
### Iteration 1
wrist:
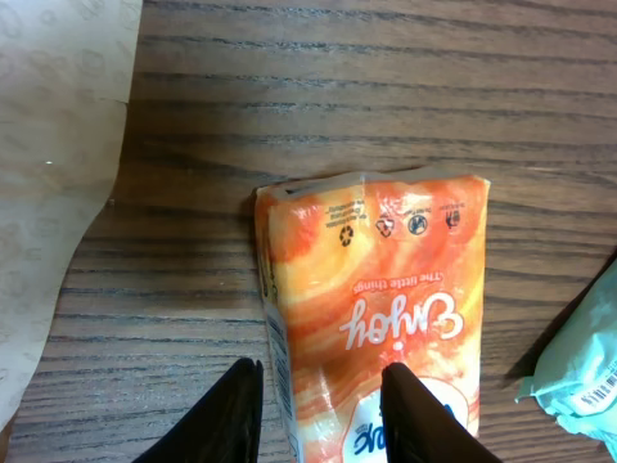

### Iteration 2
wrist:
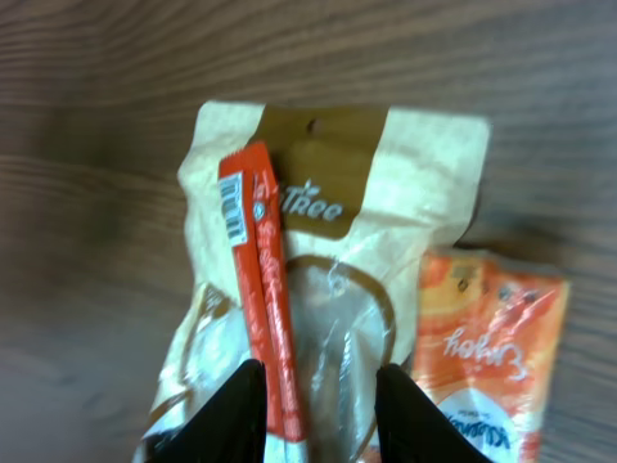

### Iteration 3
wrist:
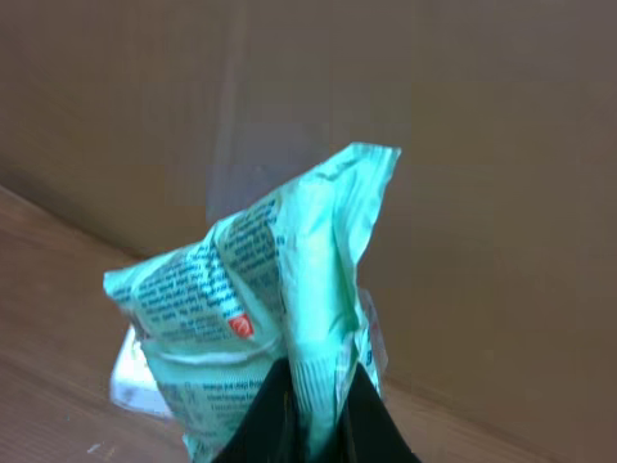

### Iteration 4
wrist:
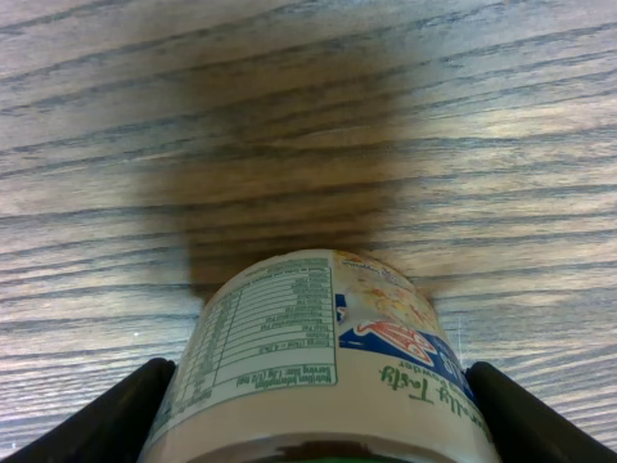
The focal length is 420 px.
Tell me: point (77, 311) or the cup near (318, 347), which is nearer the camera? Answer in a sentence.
The cup near (318, 347) is nearer the lens.

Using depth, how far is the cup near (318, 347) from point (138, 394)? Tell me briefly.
roughly 3.4cm

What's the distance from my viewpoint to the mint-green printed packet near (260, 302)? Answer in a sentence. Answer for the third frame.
I'd estimate 9.5cm.

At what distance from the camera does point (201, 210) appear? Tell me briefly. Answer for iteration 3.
Maybe 44.8cm.

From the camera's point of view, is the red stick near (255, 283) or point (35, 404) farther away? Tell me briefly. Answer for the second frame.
point (35, 404)

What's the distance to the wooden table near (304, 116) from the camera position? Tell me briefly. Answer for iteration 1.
10.5cm or so.

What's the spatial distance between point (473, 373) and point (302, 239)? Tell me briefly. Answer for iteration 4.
Close to 5.0cm.

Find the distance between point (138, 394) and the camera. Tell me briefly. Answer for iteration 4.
7.7cm, roughly.

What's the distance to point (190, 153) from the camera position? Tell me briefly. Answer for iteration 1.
Around 10.1cm.

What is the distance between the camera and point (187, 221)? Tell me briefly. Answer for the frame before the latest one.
Around 47.0cm.

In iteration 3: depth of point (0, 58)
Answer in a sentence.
Its depth is about 42.6cm.

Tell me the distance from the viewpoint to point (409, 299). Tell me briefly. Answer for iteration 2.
18.0cm, roughly.

